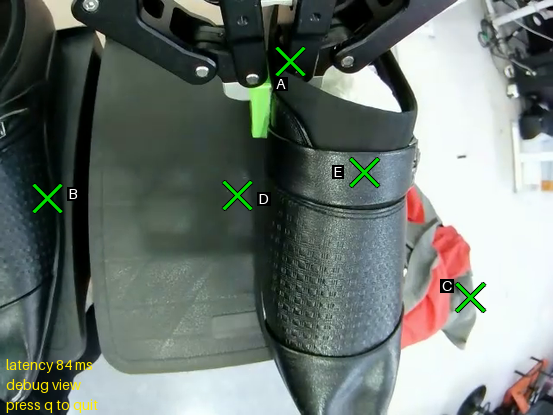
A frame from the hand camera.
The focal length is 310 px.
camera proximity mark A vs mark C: Mark A
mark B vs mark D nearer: Mark B
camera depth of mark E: 11.4 cm
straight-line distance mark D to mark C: 64.2 cm
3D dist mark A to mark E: 4.8 cm
